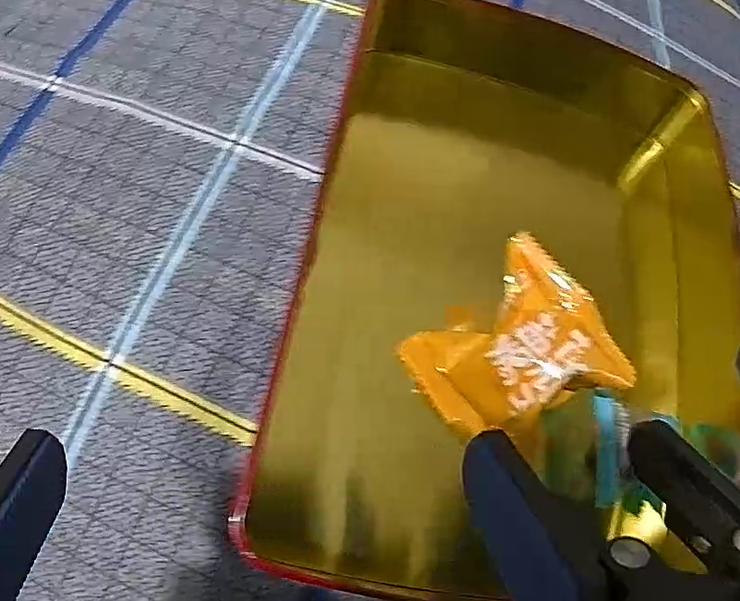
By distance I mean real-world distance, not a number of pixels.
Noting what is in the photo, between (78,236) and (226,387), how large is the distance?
90 mm

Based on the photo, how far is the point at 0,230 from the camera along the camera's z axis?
20.5 centimetres

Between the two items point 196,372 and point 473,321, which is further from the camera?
point 473,321

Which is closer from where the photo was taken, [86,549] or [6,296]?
[86,549]

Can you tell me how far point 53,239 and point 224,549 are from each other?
142 millimetres

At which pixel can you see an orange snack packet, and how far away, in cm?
(527,348), 17.8 cm

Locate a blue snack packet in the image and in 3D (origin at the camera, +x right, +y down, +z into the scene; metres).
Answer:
[609,441], at (0.091, 0.052, 0.195)

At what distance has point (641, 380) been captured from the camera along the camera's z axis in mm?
233

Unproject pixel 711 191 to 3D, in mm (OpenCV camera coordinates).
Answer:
(164, -48, 230)

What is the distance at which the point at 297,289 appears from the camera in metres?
0.167

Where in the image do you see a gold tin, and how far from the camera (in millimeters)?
[452, 43], 255 millimeters

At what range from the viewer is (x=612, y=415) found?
0.199 meters

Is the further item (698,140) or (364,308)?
(698,140)

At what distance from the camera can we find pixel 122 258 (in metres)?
0.212

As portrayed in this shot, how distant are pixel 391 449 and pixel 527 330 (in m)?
0.067

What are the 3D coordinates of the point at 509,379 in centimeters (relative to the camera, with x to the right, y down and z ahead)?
(4.6, 2.6, 18.0)

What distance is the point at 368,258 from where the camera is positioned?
9.07 inches

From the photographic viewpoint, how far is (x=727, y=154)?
298 millimetres

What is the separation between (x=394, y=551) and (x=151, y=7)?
289mm

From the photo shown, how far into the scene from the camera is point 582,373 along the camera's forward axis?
0.585ft
